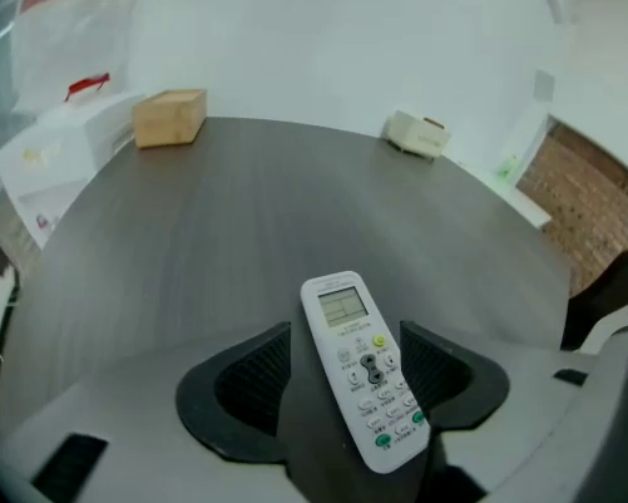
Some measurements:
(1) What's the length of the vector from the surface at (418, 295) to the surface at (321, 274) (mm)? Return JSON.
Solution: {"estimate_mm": 99}
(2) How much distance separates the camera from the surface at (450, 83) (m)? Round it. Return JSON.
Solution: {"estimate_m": 0.47}
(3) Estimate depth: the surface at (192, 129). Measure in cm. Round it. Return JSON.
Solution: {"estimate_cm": 30}
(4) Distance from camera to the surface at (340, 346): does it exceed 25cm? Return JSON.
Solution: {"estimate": false}
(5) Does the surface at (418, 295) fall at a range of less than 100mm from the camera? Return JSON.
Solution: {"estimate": false}
